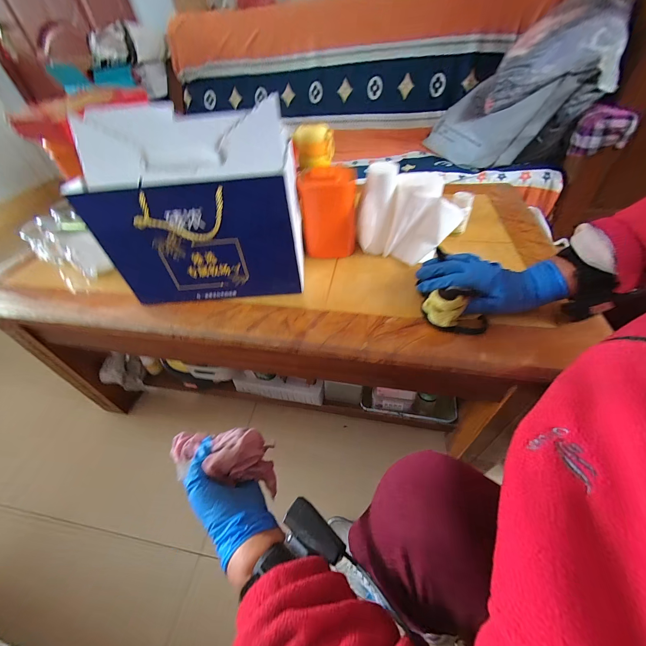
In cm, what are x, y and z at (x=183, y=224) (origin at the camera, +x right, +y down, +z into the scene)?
(-20.1, -14.2, 40.0)

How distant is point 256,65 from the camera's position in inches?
51.38

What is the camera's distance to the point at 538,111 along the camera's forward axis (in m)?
0.914

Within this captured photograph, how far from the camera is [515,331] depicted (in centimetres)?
40.6

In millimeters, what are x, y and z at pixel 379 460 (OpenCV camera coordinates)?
(155, 379, 766)

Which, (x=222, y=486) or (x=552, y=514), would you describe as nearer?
(x=552, y=514)

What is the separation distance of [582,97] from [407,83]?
0.647m

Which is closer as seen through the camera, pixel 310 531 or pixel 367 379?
pixel 310 531

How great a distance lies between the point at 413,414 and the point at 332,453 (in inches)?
10.25

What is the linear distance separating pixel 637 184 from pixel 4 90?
3.257m

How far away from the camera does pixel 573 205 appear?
1037 millimetres

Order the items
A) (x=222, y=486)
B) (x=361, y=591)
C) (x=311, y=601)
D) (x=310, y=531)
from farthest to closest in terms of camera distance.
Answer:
1. (x=361, y=591)
2. (x=222, y=486)
3. (x=310, y=531)
4. (x=311, y=601)

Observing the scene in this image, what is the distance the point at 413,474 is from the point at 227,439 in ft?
0.820

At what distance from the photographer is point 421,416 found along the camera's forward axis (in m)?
0.679

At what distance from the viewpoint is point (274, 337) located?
432 millimetres

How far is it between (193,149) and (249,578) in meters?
0.507

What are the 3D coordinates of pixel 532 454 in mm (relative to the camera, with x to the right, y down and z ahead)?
(134, 84, 178)

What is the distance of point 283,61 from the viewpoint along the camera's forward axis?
4.329 feet

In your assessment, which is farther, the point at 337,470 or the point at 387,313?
the point at 337,470

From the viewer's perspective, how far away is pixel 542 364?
14.40 inches

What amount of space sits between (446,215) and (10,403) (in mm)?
1195

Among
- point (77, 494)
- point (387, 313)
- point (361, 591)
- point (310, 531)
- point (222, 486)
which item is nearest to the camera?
point (310, 531)

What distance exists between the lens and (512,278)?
0.404m
